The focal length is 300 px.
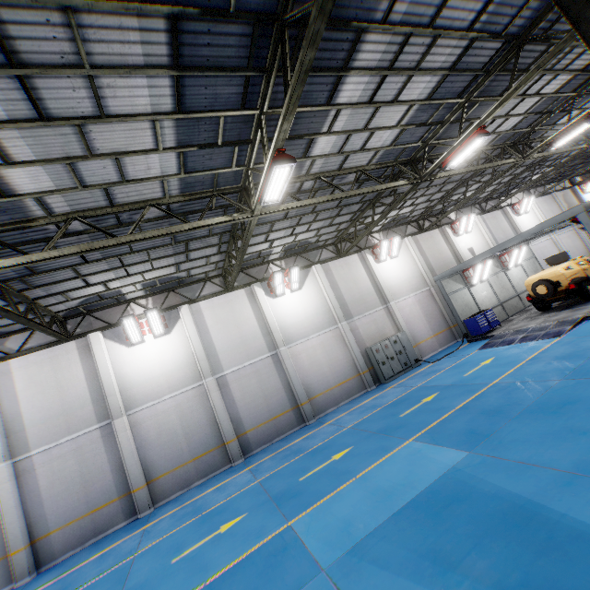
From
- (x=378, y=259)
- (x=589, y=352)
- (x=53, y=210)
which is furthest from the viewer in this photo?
(x=378, y=259)

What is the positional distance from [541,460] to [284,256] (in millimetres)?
14477

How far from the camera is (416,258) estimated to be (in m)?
21.0

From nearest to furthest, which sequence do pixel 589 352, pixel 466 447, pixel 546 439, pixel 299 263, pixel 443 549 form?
pixel 443 549 → pixel 546 439 → pixel 466 447 → pixel 589 352 → pixel 299 263

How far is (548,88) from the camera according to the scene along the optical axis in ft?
38.7

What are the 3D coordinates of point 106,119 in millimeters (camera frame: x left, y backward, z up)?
(3657, -5723, 3407)

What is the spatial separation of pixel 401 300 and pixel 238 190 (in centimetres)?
1403

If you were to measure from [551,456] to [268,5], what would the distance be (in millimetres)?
9547

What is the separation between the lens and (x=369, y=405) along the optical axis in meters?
13.9

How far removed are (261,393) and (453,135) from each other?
14.5m

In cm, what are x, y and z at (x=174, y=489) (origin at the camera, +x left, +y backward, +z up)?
(519, -1273, -841)

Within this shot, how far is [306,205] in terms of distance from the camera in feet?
33.1

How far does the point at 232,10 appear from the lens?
4.88 metres

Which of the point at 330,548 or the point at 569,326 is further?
the point at 569,326

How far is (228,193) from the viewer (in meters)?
9.38

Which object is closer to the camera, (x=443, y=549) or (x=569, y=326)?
(x=443, y=549)

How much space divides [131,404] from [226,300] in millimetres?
6487

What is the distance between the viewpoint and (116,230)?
9125 millimetres

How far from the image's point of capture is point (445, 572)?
13.5 ft

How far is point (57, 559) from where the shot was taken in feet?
36.1

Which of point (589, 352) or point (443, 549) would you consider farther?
point (589, 352)

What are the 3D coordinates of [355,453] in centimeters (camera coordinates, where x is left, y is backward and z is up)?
(-190, -930, -498)

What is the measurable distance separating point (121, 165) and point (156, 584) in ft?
32.0
